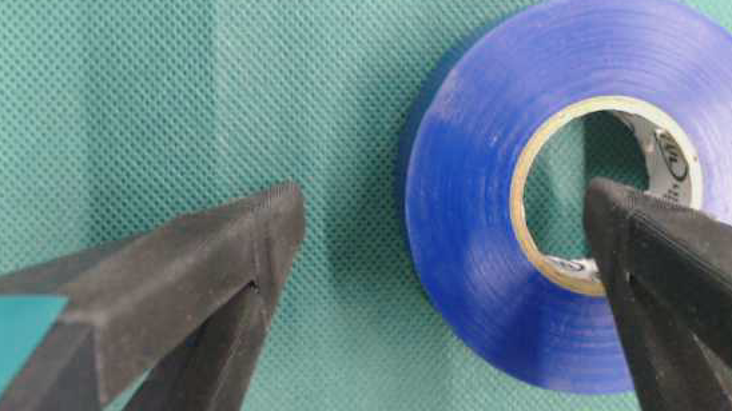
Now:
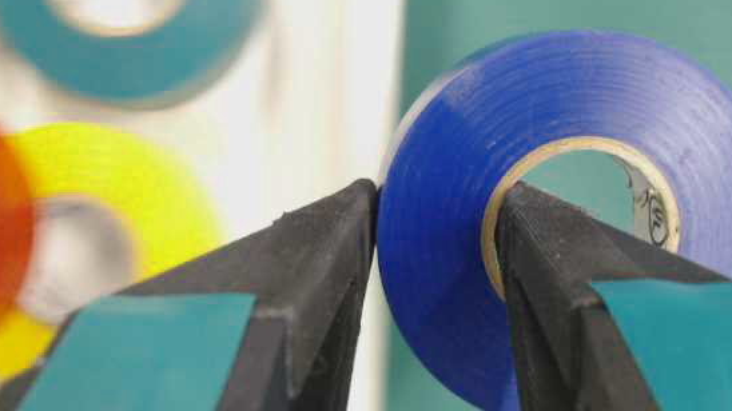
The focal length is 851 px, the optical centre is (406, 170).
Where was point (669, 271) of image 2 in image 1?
on the gripper
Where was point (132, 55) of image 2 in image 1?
out of view
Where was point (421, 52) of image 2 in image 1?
out of view
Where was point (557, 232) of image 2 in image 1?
on the gripper
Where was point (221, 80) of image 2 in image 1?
out of view
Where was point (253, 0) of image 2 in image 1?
out of view
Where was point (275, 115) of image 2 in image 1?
out of view
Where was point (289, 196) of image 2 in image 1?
out of view
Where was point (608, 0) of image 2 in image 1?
out of view
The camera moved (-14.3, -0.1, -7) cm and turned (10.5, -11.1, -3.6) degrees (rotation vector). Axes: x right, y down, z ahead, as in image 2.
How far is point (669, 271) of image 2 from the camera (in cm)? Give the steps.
Same point in image 1: it moves with the camera, so can't triangulate
Depth by eye ≈ 9.3 cm
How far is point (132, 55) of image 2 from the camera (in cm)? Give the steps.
Same point in image 1: out of view, so can't triangulate
Depth by eye ≈ 22.6 cm
